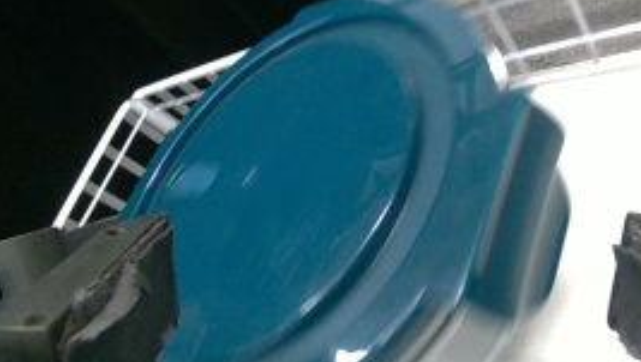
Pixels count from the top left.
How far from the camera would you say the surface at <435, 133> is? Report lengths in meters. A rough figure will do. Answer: 0.12 meters
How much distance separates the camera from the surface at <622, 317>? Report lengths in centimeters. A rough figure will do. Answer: 9 centimeters
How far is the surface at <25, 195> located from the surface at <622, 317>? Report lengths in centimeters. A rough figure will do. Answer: 121 centimeters
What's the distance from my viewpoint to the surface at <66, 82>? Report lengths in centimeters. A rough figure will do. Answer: 115 centimeters
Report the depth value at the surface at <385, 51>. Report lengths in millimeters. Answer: 155 millimeters
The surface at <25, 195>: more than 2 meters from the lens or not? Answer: Nope
